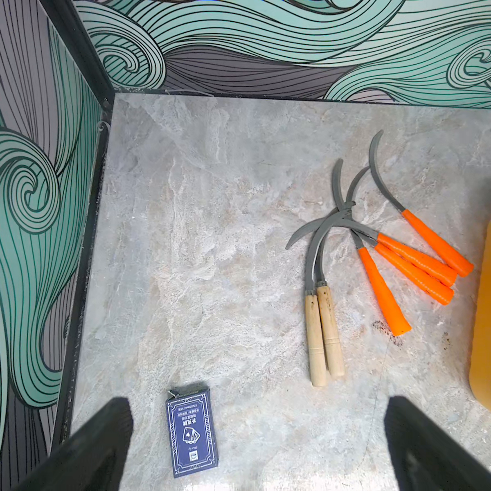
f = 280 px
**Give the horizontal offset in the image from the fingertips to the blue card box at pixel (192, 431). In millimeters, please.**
left 89

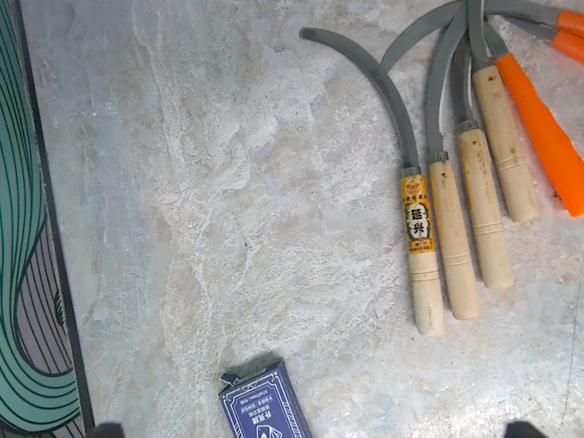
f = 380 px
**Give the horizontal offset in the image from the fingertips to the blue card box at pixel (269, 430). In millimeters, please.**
left 37

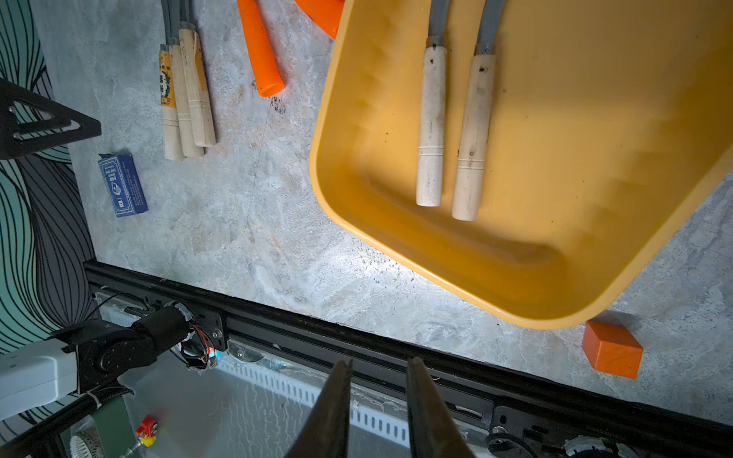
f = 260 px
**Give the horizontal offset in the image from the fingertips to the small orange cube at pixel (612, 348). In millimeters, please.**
right 200

